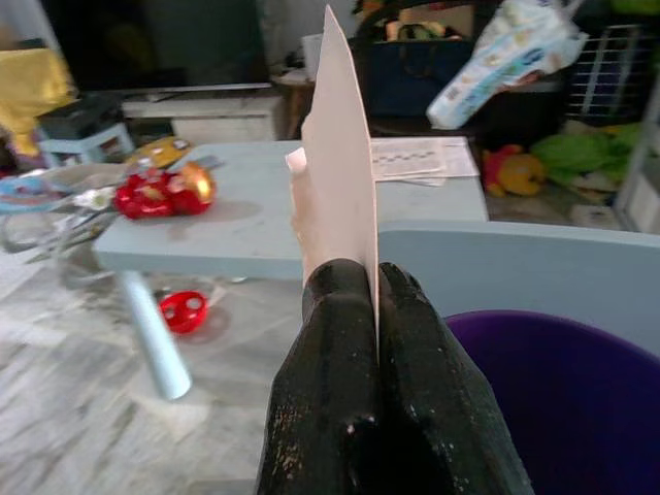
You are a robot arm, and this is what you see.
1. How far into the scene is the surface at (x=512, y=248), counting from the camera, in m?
It's about 0.398 m away.
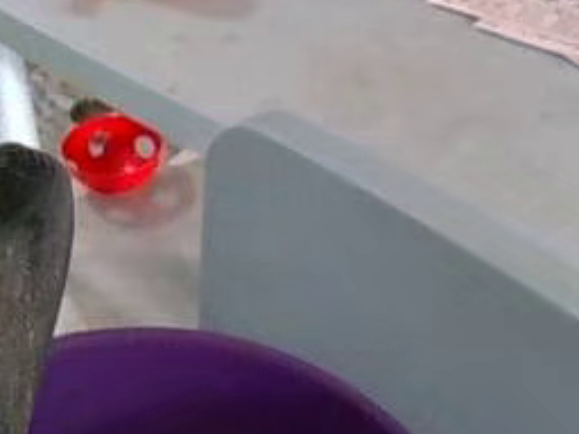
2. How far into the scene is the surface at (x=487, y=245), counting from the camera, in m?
It's about 0.372 m away.
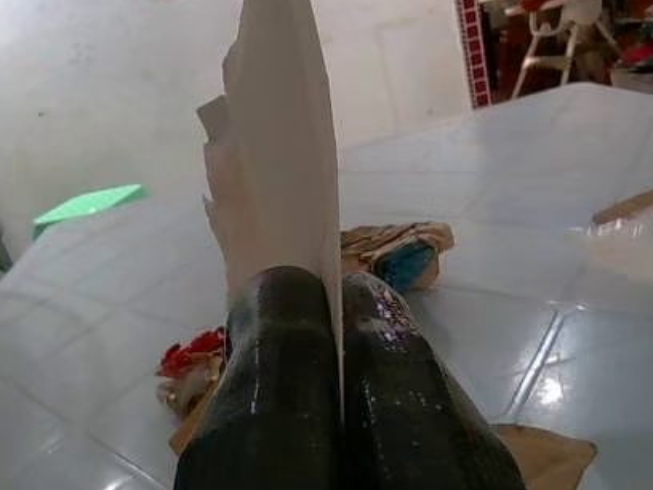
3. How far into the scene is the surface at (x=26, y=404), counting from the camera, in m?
It's about 0.406 m away.
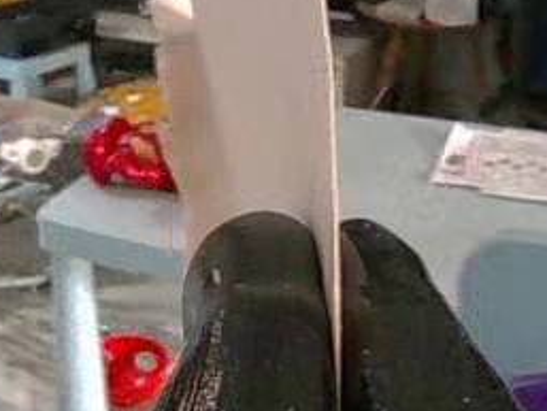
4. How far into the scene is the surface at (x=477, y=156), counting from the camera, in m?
It's about 1.127 m away.
